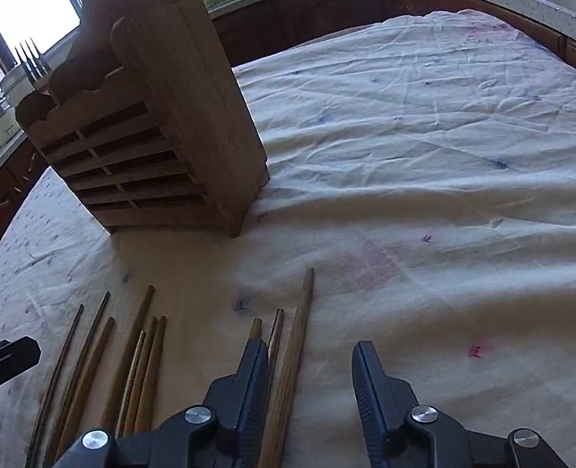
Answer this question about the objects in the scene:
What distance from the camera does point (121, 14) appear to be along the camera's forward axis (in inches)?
6.74

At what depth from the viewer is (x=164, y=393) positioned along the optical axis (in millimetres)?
149

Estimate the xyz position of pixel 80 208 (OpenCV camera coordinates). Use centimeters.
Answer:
(-22.8, -3.2, 33.4)

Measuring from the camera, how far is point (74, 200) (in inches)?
14.14

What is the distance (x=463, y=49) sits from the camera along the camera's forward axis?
297 millimetres

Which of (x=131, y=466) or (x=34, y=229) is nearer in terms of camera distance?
(x=131, y=466)

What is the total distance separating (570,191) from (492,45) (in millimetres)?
245

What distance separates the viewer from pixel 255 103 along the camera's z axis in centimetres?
33.5

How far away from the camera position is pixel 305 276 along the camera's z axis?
0.549 ft

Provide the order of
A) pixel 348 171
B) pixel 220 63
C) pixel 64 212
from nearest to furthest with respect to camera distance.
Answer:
pixel 220 63
pixel 348 171
pixel 64 212

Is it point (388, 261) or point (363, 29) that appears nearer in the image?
point (388, 261)

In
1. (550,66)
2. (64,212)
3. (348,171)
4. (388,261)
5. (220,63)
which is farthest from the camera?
(64,212)

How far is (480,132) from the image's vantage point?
0.648 ft

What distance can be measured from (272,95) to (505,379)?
0.318m

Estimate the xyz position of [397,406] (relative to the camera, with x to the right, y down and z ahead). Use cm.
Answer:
(2.8, 4.4, 7.8)

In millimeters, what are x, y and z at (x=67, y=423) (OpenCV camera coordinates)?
(-128, 104, 147)

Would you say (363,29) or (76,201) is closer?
(76,201)

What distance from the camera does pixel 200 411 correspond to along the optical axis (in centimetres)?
7.5

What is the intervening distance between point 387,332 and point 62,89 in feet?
0.703

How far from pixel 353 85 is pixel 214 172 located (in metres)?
0.180

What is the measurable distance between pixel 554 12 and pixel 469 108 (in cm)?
20.4

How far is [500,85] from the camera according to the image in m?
0.231

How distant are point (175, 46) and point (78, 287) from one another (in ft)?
0.625
